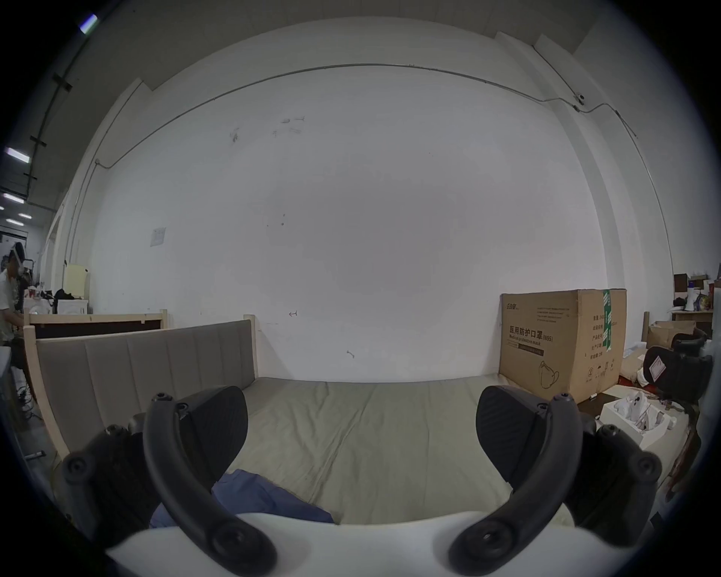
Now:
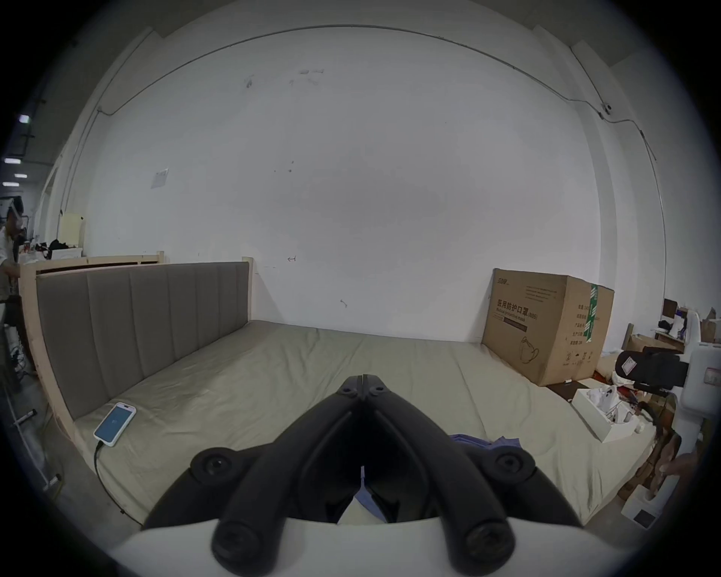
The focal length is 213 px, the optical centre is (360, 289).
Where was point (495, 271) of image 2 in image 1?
[502, 296]
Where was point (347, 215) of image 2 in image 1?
[344, 264]
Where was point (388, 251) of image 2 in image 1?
[390, 295]
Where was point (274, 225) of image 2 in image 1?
[272, 281]
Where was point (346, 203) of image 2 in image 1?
[341, 251]
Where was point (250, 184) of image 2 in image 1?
[245, 240]
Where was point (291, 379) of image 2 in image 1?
[299, 441]
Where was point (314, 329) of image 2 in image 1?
[323, 383]
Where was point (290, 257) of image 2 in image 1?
[291, 312]
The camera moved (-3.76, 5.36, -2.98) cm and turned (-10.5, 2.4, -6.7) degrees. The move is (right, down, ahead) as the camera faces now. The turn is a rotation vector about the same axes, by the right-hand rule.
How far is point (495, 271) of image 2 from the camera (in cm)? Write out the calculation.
In image 1: (502, 296)
Lens distortion: too large to triangulate
Depth by eye ~ 120.3 cm
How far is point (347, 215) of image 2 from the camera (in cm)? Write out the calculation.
In image 1: (344, 264)
Lens distortion: small
Without the rotation = (344, 264) rotated by (10.5, -2.4, 6.7) degrees = (340, 221)
Shift in x = 340 - 347 = -7 px, too small to triangulate
Depth by eye ~ 117.4 cm
